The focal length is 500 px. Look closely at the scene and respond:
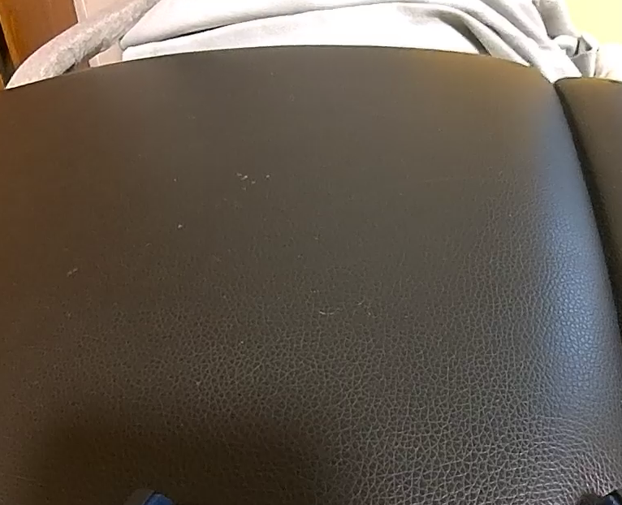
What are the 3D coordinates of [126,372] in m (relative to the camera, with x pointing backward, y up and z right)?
(-0.124, -0.030, -0.050)

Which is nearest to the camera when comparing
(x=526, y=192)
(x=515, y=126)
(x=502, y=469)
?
(x=502, y=469)

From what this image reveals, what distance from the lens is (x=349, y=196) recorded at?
0.539 feet

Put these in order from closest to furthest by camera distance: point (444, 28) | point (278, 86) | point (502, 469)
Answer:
point (502, 469) → point (278, 86) → point (444, 28)

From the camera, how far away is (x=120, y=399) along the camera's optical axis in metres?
0.118

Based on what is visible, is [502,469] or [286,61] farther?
[286,61]

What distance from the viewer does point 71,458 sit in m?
0.108

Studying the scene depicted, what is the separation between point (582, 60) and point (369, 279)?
0.604 m

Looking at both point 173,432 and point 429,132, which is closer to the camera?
point 173,432

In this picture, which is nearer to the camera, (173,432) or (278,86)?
(173,432)

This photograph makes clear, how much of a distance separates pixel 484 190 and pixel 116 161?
0.148m

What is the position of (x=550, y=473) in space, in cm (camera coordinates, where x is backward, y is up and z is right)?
(-9.2, -4.8, 5.2)

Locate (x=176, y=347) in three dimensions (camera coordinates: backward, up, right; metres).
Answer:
(-0.128, -0.024, -0.036)

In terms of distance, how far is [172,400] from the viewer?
0.117 m

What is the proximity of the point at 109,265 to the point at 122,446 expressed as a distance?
0.065 meters

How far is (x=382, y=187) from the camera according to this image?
166 millimetres

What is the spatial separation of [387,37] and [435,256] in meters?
0.413

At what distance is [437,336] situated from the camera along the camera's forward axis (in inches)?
4.78

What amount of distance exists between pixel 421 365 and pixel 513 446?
0.098 ft

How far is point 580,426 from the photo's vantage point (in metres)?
0.099

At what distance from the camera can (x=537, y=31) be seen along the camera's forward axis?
20.56 inches

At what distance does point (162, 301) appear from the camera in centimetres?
14.0

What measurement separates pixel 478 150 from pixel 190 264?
11.1 cm
